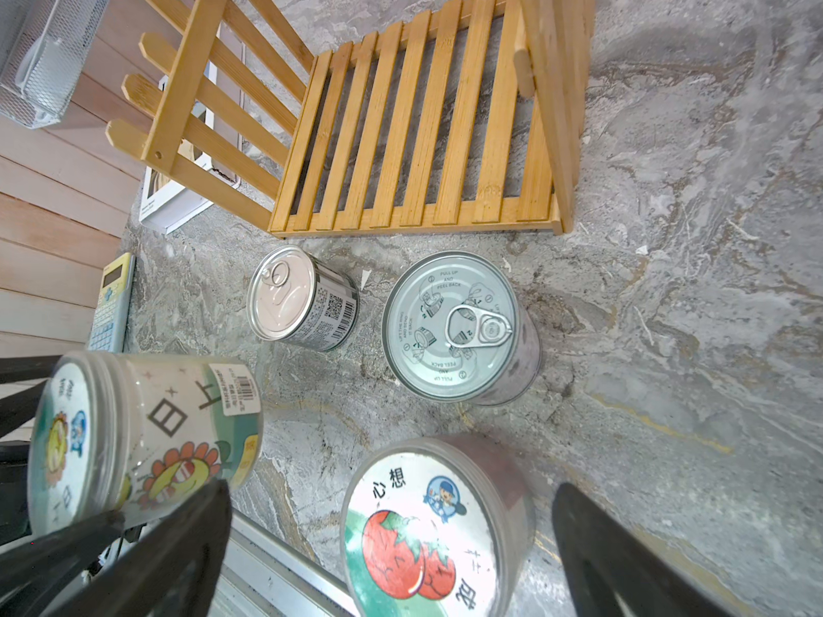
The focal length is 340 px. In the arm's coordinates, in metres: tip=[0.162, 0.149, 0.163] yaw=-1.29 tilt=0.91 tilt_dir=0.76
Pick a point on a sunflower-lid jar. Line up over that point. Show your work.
Sunflower-lid jar: pixel (141, 433)
Spot straight below the gripper: (475, 471)
Offset right in the image ≈ -0.123 m
Offset up in the image ≈ 0.014 m
Image right, in the arm's axes = (cos(yaw), sin(yaw)) = (cos(-1.29), sin(-1.29)) = (0.277, -0.961)
Image up, in the arm's axes = (-sin(yaw), cos(yaw)) = (0.961, 0.277)
Move = offset right × image right + offset up × image up = -0.123 × (0.277, -0.961) + 0.014 × (0.961, 0.277) = (-0.021, 0.122) m
New position = tip + move = (0.162, 0.149) + (-0.021, 0.122) = (0.141, 0.271) m
Distance to move = √((-0.021)² + 0.122²) = 0.124 m
Already lined up (within 0.02 m)? 0.124 ≥ 0.02, so no
